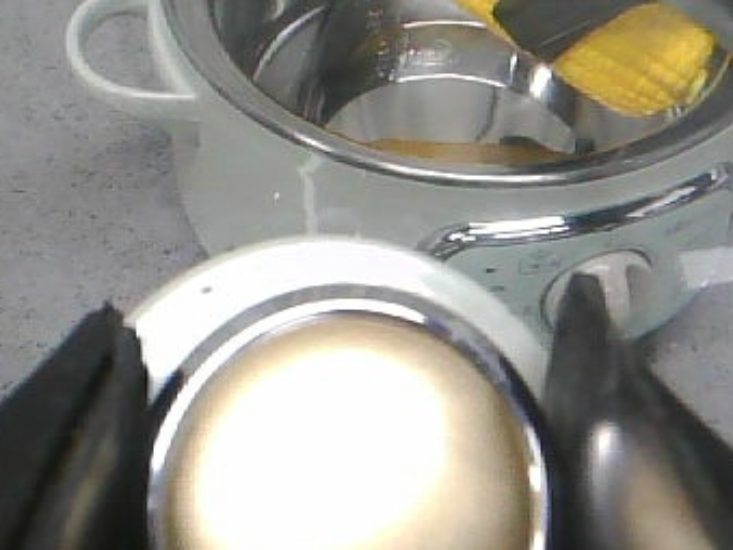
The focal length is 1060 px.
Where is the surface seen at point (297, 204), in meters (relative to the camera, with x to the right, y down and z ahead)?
(-0.023, -0.024, 0.356)

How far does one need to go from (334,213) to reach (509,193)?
5.9 centimetres

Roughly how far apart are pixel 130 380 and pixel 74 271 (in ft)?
1.23

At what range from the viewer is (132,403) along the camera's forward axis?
0.359 ft

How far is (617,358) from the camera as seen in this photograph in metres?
0.11

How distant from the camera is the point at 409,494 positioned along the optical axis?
0.11m

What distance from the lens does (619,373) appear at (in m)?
0.11

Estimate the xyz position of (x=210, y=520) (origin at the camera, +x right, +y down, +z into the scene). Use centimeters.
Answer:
(-1.5, 2.4, 10.8)

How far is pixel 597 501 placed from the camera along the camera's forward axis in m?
0.10

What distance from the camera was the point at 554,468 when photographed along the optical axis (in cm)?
11.1

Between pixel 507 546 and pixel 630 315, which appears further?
pixel 630 315

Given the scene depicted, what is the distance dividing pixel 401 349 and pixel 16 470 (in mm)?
43

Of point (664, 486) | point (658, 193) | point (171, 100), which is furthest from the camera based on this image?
point (171, 100)

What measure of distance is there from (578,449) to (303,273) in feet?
0.12

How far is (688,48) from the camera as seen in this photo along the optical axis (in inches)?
13.67

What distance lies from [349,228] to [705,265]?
13.2 cm

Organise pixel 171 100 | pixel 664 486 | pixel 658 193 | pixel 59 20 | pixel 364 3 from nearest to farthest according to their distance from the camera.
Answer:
1. pixel 664 486
2. pixel 658 193
3. pixel 171 100
4. pixel 364 3
5. pixel 59 20

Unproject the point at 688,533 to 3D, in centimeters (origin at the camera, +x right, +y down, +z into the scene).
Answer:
(2.6, 2.0, 8.8)

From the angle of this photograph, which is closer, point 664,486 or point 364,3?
point 664,486

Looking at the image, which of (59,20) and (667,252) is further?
(59,20)

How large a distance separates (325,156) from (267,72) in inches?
5.21

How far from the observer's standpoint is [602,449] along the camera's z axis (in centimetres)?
10.2

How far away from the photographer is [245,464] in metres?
0.11
